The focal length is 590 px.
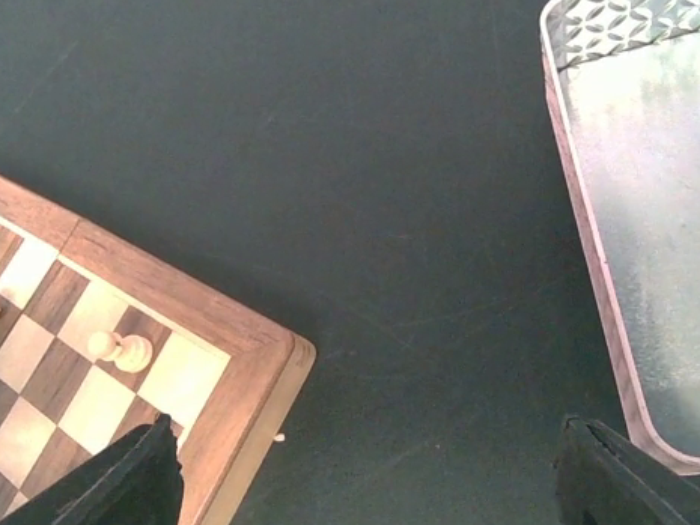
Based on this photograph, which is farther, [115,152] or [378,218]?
[115,152]

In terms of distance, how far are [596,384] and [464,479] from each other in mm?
59

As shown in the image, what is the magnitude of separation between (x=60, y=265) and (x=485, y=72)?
8.98 inches

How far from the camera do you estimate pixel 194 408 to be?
0.783 feet

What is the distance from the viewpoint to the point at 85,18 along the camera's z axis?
16.12 inches

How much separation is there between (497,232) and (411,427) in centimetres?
8.7

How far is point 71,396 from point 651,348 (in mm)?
239

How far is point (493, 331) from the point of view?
232 mm

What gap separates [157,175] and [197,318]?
111 mm

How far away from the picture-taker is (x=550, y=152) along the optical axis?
0.251m

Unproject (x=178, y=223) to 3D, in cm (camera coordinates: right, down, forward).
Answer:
(-9.0, -2.1, 30.8)

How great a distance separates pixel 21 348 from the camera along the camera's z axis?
0.928 ft

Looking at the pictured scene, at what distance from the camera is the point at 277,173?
0.298m

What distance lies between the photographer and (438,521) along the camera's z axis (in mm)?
215

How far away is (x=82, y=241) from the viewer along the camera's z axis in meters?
0.294

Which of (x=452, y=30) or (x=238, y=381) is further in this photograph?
(x=452, y=30)

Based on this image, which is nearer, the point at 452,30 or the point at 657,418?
the point at 657,418

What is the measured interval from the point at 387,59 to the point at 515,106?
0.074 m

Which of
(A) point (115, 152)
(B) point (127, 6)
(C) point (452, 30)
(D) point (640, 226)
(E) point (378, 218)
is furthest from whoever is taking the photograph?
(B) point (127, 6)

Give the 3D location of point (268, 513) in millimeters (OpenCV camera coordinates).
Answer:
(-33, 101, 238)

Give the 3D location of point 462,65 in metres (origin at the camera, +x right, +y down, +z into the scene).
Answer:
(0.055, -0.095, 0.282)

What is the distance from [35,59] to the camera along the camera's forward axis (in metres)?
0.413

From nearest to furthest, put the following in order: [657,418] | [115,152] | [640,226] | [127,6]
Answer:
1. [657,418]
2. [640,226]
3. [115,152]
4. [127,6]
